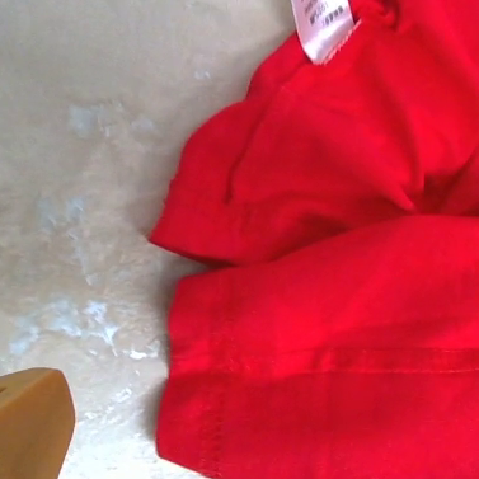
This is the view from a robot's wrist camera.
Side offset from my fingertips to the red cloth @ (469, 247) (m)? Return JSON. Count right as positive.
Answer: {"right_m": 0.062}
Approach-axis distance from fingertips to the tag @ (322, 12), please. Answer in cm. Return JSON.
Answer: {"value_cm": 13.7}
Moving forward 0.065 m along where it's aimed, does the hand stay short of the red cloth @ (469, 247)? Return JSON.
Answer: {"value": true}
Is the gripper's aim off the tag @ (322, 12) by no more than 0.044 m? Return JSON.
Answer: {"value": false}
